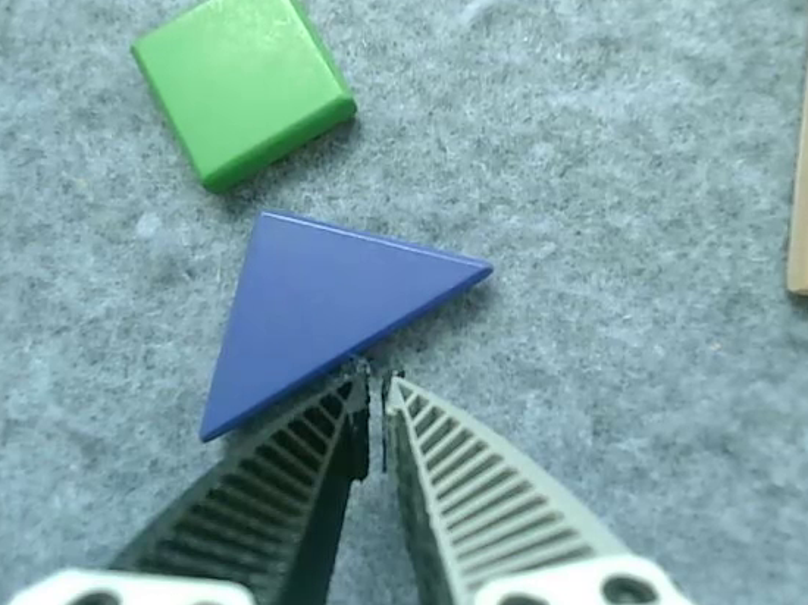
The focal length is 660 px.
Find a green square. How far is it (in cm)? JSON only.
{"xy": [244, 74], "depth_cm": 13.4}
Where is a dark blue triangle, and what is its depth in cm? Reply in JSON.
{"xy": [323, 309], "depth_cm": 12.7}
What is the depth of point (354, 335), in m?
0.126
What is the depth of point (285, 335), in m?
0.127
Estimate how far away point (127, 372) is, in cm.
13.9
